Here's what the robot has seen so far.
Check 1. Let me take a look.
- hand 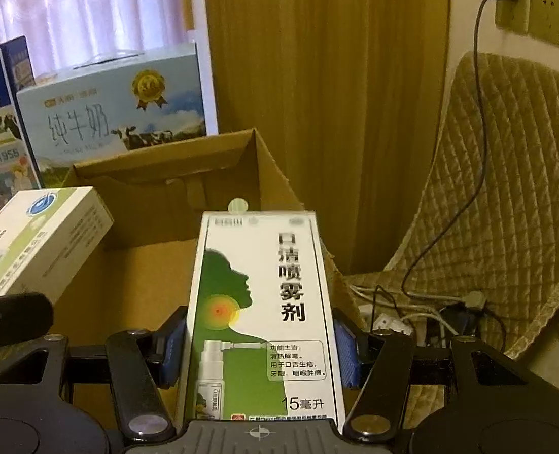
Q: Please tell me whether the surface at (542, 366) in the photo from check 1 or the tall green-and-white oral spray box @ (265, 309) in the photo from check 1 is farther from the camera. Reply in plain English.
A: Looks like the surface at (542, 366) in the photo from check 1.
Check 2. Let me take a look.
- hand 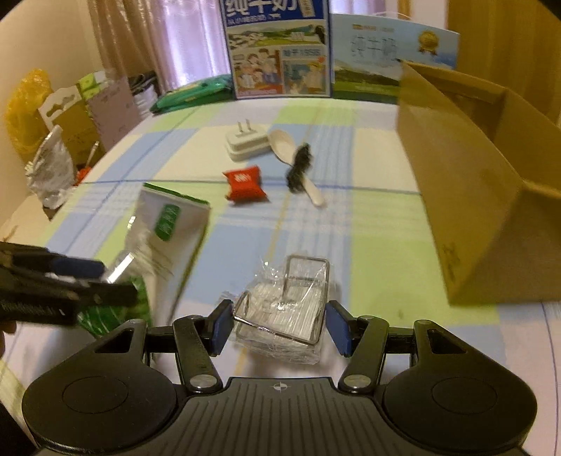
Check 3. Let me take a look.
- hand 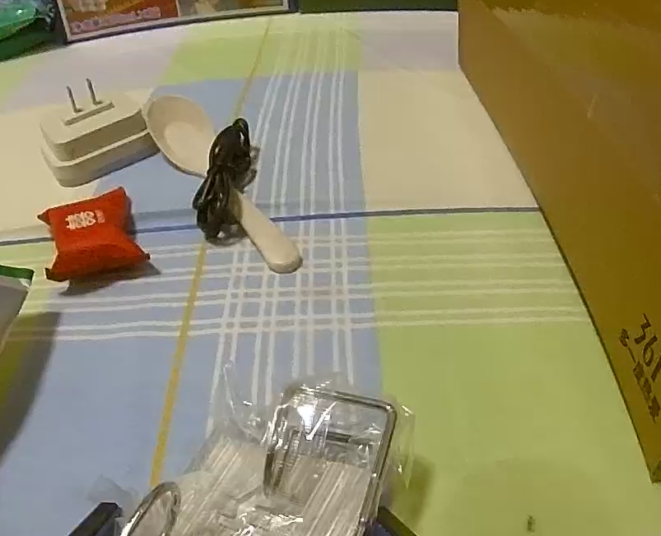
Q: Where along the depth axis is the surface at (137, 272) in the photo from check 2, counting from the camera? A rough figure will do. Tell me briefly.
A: About 20 cm from the camera.
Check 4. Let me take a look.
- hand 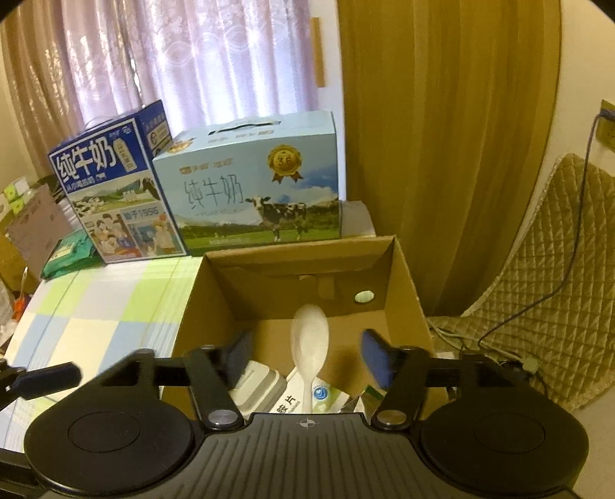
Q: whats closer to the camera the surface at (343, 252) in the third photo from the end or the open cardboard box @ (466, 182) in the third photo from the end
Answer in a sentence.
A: The closer one is the open cardboard box @ (466, 182) in the third photo from the end.
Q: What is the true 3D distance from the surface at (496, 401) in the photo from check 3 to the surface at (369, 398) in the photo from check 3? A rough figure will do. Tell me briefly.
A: ~8 cm
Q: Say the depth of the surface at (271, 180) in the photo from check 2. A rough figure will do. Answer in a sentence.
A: The surface at (271, 180) in the photo from check 2 sits about 33 cm away.
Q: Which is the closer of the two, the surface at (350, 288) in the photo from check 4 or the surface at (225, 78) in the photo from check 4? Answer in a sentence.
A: The surface at (350, 288) in the photo from check 4 is in front.
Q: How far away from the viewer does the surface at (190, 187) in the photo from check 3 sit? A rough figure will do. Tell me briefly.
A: Estimated at 32 cm.
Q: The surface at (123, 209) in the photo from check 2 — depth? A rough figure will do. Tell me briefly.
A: I'd say 33 cm.
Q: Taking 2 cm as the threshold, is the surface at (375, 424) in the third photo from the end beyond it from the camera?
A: Yes.
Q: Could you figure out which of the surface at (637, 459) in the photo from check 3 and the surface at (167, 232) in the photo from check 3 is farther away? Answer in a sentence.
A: My answer is the surface at (167, 232) in the photo from check 3.
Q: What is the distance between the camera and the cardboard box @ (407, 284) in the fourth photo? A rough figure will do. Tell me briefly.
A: 26 cm or so.
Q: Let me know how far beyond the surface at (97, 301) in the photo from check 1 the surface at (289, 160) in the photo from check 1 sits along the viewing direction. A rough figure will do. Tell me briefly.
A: About 40 cm further away.
